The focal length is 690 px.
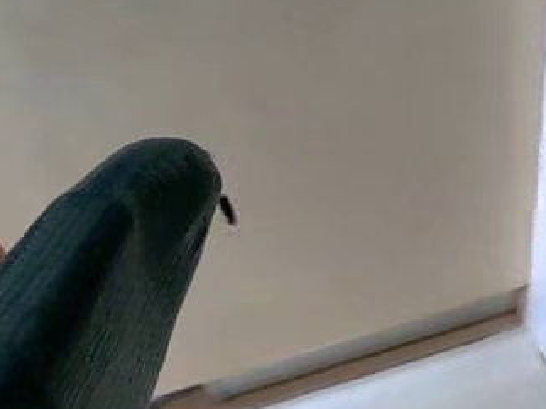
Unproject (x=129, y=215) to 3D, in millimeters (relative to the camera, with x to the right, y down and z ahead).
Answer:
(-15, 1, 78)

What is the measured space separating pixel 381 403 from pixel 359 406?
2.9cm

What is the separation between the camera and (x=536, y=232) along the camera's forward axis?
0.783 meters

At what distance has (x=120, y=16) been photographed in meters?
0.539

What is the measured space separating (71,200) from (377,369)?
89.7cm

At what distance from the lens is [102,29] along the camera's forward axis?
546 mm

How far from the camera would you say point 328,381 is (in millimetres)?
940

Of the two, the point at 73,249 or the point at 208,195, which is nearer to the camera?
the point at 73,249

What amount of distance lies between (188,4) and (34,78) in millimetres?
140

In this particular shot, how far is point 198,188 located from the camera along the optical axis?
3.93 inches

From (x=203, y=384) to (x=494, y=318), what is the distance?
0.395 meters

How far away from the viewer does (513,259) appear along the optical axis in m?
0.809

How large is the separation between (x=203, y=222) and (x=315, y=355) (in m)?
0.837

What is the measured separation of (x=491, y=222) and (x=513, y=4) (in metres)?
0.279

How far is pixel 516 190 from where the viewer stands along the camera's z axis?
73.1cm

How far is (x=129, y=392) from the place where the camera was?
0.081 meters

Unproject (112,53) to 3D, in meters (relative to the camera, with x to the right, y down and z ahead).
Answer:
(-0.128, -0.123, 0.561)

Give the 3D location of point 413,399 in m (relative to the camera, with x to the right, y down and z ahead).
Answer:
(0.182, 0.250, 0.894)

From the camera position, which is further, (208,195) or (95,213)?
(208,195)

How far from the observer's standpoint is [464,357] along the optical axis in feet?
3.021
